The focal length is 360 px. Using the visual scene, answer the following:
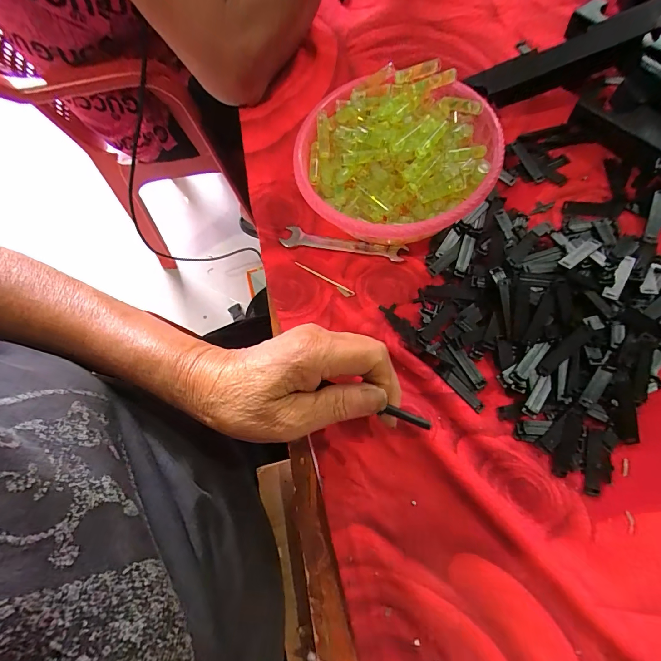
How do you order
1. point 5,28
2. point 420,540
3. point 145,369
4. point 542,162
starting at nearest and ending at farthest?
point 145,369
point 420,540
point 542,162
point 5,28

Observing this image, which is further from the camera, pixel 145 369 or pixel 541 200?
pixel 541 200

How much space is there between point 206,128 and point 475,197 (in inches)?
17.86

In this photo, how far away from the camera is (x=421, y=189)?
0.31 meters

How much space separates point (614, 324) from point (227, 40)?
0.43 metres

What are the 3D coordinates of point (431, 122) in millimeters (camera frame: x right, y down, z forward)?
(87, -179, 310)

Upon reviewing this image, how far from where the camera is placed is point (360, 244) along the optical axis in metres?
0.33

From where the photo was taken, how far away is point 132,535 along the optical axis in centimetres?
17.8

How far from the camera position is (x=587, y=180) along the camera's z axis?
32.7cm

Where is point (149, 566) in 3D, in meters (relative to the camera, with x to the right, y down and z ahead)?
(-0.088, 0.115, 0.175)

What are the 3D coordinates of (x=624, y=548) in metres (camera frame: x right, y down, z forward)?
(0.196, 0.145, 0.240)

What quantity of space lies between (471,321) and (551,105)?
244mm

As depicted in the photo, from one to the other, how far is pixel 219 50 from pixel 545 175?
33.7 centimetres

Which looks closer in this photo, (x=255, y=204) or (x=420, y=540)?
(x=420, y=540)

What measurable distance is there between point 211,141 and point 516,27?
43.1 cm

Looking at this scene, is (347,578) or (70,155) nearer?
(347,578)

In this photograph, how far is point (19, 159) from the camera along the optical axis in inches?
50.81

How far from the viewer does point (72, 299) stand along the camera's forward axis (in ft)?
0.82

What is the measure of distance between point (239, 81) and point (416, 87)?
185 mm

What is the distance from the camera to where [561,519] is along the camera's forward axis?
247mm

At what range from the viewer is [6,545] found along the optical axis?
14.3 cm

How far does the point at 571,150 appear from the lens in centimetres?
33.7

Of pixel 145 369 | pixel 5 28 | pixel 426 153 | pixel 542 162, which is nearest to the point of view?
pixel 145 369
